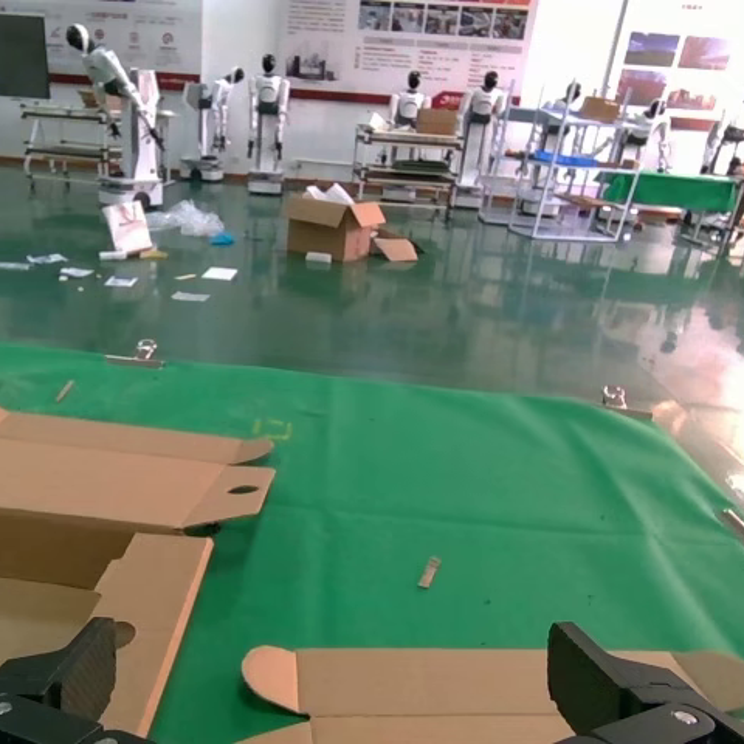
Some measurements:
teleop here, will the box located at (329, 228) fit between the pads at 0.6 m open? Yes or no? Yes
Estimate the distance from the camera to the box located at (329, 228). 4.07 m
